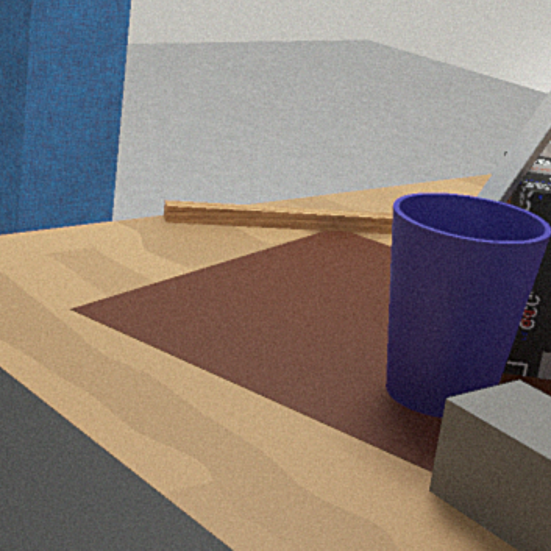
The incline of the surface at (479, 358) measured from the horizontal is 83 degrees.
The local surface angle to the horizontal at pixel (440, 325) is 83 degrees.
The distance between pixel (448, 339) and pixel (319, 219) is 31 cm.
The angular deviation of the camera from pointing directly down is 70 degrees.
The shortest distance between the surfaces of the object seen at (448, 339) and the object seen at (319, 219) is 24 cm.
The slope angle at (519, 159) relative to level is 67 degrees.
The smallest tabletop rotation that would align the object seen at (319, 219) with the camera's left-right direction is 12 degrees.
